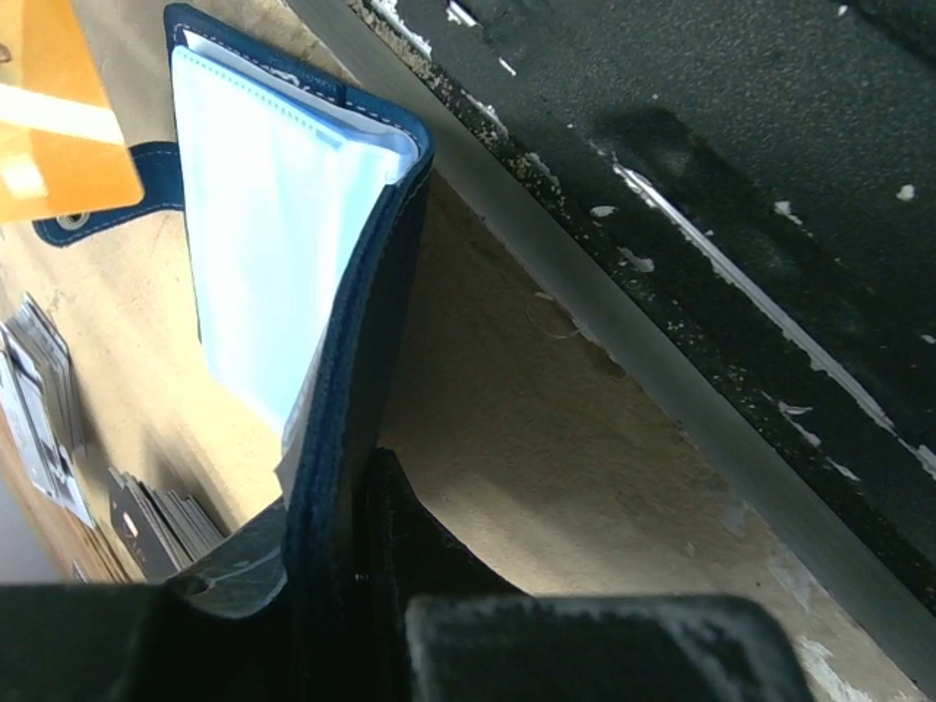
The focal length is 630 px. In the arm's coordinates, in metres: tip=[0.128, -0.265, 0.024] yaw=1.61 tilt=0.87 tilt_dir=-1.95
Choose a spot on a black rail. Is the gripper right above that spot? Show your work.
Black rail: pixel (714, 220)
Where the gripper would land: (402, 435)
Offset right in the image: about 0.059 m
Offset up in the image: about 0.069 m
Image right, in the arm's axes = (cos(yaw), sin(yaw)) = (cos(1.61), sin(1.61)) = (-0.039, 0.999)
Image up, in the arm's axes = (-sin(yaw), cos(yaw)) = (-0.999, -0.039)
Move = offset right * image right + offset up * image up = 0.059 * (-0.039, 0.999) + 0.069 * (-0.999, -0.039) = (-0.071, 0.056) m
Goal = tip + move = (0.128, -0.265) + (-0.071, 0.056) = (0.057, -0.209) m
Length of the move = sqrt((-0.071)^2 + 0.056^2) = 0.090 m
Lined up (within 0.02 m)? 0.090 >= 0.02, so no
